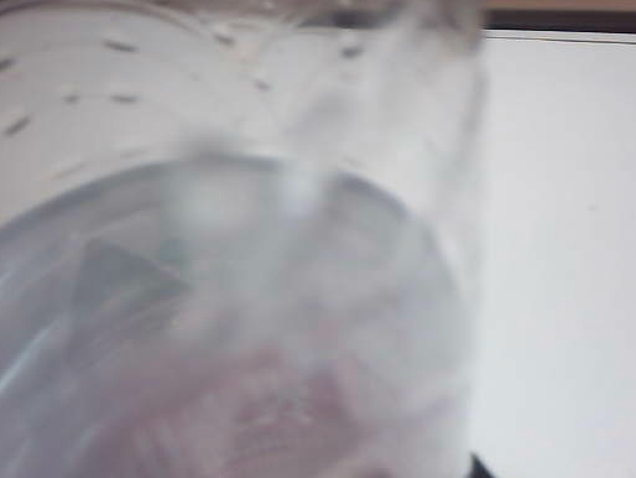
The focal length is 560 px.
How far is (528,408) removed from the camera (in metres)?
0.181

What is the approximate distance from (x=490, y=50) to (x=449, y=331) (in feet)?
0.925

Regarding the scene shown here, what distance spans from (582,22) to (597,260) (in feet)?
0.936

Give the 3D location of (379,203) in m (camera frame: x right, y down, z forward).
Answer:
(0.032, -0.018, 0.289)

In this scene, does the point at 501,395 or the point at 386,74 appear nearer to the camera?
the point at 501,395

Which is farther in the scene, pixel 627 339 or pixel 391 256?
pixel 391 256

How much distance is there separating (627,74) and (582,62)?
0.034m

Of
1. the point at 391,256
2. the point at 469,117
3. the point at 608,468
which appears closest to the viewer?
the point at 608,468

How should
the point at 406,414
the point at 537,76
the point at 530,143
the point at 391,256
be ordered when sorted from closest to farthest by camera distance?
the point at 406,414 → the point at 391,256 → the point at 530,143 → the point at 537,76

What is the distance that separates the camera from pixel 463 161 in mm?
304

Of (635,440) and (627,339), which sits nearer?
(635,440)

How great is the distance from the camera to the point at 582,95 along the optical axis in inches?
13.35

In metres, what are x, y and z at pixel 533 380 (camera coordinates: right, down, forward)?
(0.072, 0.047, 0.189)

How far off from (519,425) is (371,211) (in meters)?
0.134

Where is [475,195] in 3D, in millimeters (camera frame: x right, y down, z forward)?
(78, -22, 277)

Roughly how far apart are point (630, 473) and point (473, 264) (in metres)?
0.099

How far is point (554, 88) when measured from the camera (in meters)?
0.354

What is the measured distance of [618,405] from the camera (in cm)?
17.7

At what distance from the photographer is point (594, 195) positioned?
262 millimetres

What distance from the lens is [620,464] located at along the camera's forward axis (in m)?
0.162

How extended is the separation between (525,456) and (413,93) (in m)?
0.271

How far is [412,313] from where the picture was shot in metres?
0.222

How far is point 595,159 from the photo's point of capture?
285 mm
